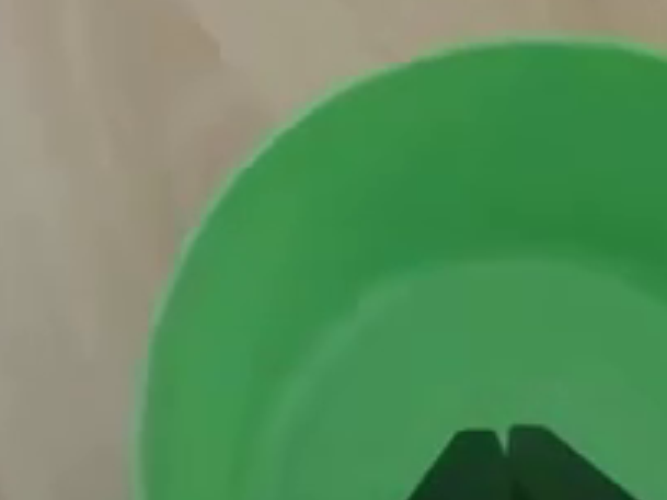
Q: closer one? the spot at x=402, y=429 / the spot at x=478, y=31
A: spot at x=402, y=429
Q: What depth would a depth sensor at the camera report for the spot at x=553, y=106, in centimeters? Leave out the unit.
A: 16.4
Q: I need to know: is the spot at x=589, y=21 over 30 centimetres from the camera? Yes or no?
A: No.
Q: Give me the depth of the spot at x=192, y=1. Use centimeters. Leave out the unit.
A: 22.6
Q: What distance is the spot at x=658, y=199 from the camera at, in centimeters? Leave out the unit.
A: 17.0
